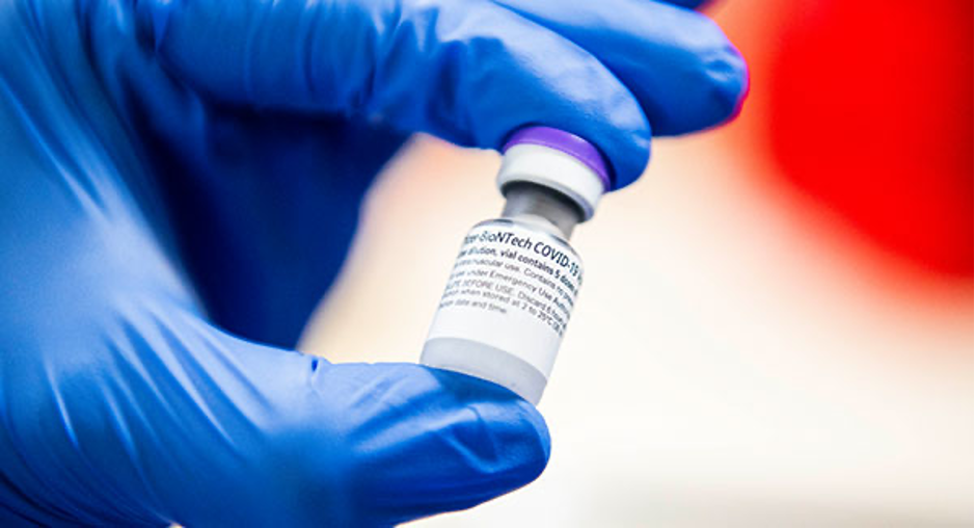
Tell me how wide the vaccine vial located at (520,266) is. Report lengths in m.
0.015 m

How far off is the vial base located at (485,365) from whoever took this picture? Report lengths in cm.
16.9 cm

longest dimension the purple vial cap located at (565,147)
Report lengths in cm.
1.3 cm

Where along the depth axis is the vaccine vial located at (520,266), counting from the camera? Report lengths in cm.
16.6 cm

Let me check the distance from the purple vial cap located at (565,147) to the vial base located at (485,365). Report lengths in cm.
3.1 cm

